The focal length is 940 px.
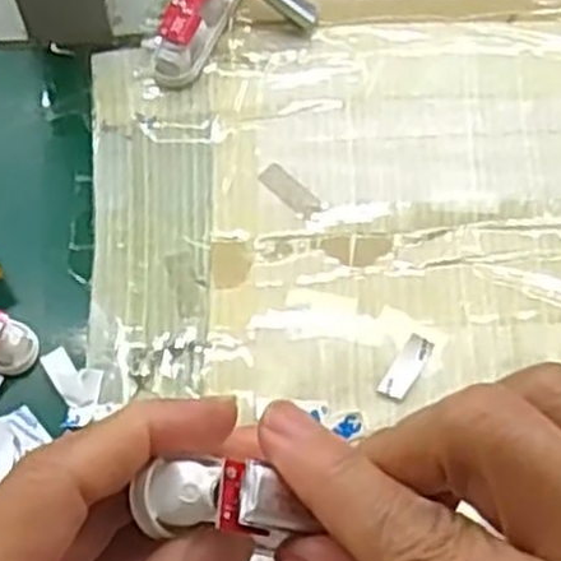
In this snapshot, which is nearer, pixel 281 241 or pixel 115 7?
pixel 281 241

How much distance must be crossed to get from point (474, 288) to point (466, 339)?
0.076ft

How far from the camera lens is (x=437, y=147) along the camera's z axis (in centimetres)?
40.6

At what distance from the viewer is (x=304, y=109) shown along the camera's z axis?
415 millimetres

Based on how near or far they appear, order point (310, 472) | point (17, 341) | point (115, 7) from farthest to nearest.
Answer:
1. point (115, 7)
2. point (17, 341)
3. point (310, 472)

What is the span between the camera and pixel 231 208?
0.393 m

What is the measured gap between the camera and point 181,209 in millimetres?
393

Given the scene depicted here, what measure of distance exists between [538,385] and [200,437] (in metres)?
0.073

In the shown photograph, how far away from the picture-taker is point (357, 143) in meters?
0.406

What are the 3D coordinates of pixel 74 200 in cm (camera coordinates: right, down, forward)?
(-8.7, -3.4, 39.7)

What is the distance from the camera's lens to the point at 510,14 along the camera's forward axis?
17.17 inches

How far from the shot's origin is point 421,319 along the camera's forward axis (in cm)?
37.0

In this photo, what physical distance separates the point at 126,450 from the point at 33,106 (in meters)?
0.263

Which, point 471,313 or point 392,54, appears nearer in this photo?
point 471,313

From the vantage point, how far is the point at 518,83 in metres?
0.421

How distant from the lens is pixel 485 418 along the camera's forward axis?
181mm

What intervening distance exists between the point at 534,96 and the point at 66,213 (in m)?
0.205

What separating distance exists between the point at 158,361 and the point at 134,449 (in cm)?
16.4

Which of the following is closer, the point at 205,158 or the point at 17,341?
the point at 17,341

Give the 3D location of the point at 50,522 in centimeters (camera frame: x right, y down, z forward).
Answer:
(-4.7, 4.9, 18.5)

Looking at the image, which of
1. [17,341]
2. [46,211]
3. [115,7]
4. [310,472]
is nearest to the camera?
[310,472]

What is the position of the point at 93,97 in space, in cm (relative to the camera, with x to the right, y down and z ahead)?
(-8.3, -8.1, 42.1)

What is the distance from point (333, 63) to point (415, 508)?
27.7 centimetres
